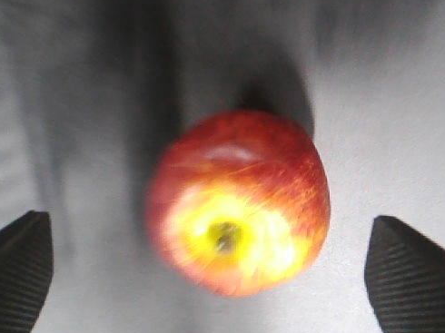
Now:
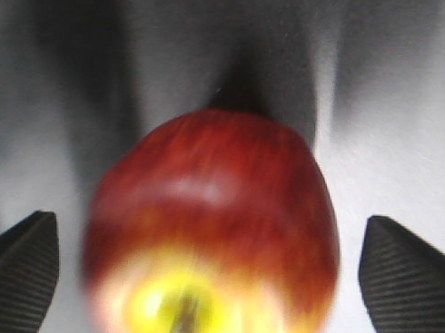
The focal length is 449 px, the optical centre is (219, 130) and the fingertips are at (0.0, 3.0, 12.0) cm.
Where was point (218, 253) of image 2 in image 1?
[249, 190]
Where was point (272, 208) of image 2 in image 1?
[285, 163]
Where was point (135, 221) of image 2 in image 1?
[195, 172]
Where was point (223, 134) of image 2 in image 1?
[252, 118]
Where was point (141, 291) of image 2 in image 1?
[196, 216]
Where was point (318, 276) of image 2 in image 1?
[314, 212]
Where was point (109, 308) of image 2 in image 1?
[174, 230]
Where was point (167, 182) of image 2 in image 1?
[216, 146]
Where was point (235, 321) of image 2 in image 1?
[260, 238]
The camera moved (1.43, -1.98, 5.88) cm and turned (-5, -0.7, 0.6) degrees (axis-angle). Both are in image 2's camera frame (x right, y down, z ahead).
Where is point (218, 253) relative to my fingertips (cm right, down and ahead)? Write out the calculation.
Same point in image 1: (249, 190)
Lens distortion: small
With the camera's turn undone = (249, 190) rotated by (5, 0.7, -0.6) degrees = (255, 150)
Parallax in y = 150 - 253 = -103 px
Pixels from centre = 150 - 130 = 20 px
Depth = (focal length * move down - pixels from centre * move ahead) / parallax = (449 * (-1.98) - 20 * 5.88) / (-103) = (-889.02 - 117.6) / (-103) = -1006.62 / (-103) = 9.8 cm
Right of the camera = (x - centre x) * depth / focal length = (218 - 219) * 9.8 / 449 = 0.0 cm
Down from the camera = (y - centre y) * depth / focal length = (253 - 130) * 9.8 / 449 = 2.7 cm
Offset = (right, down, depth) - fingertips = (0.0, 2.7, 9.8) - (0.0, 3.0, 12.0) = (0.0, -0.3, -2.2) cm
Between the fingers? maybe
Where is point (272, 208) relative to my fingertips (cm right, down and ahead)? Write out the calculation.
Same point in image 1: (285, 163)
Lens distortion: small
With the camera's turn undone = (285, 163) rotated by (5, 0.7, -0.6) degrees = (291, 123)
Parallax in y = 123 - 208 = -85 px
Pixels from centre = 123 - 130 = -7 px
Depth = (focal length * move down - pixels from centre * move ahead) / parallax = (449 * (-1.98) - (-7) * 5.88) / (-85) = (-889.02 - (-41.16)) / (-85) = -847.86 / (-85) = 10.0 cm
Right of the camera = (x - centre x) * depth / focal length = (272 - 219) * 10.0 / 449 = 1.2 cm
Down from the camera = (y - centre y) * depth / focal length = (208 - 130) * 10.0 / 449 = 1.7 cm
Offset = (right, down, depth) - fingertips = (1.2, 1.7, 10.0) - (0.0, 3.0, 12.0) = (1.2, -1.3, -2.0) cm
Between the fingers? no
